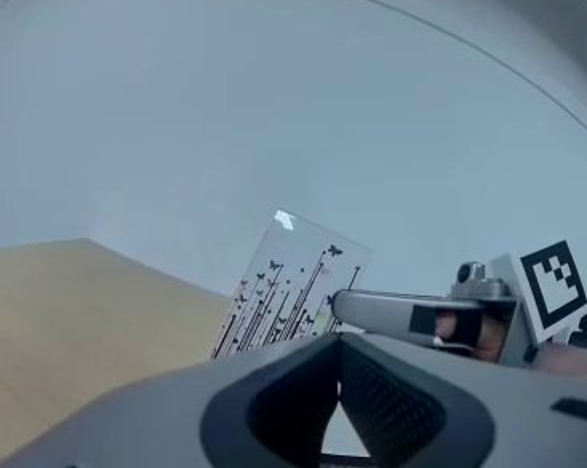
[request] What distance is the surface at (269, 168) from the camera at? Reply in plain English.
[reply] The depth is 811 mm.
[request] What distance separates the surface at (512, 118) from the camera? Reply in plain English.
[reply] The surface at (512, 118) sits about 712 mm away.
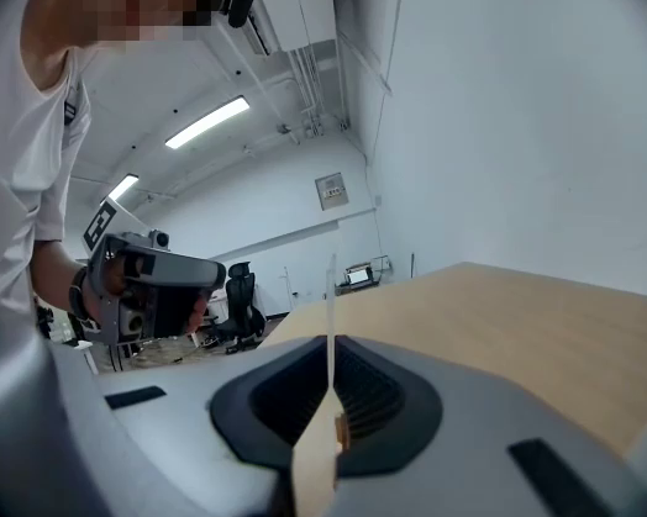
[request] What distance is the surface at (431, 175) from the camera at? Reply in plain English.
[reply] The depth is 967 mm.
[request] What distance separates the surface at (316, 79) from the camera? Reply in plain English.
[reply] The surface at (316, 79) sits about 1634 mm away.
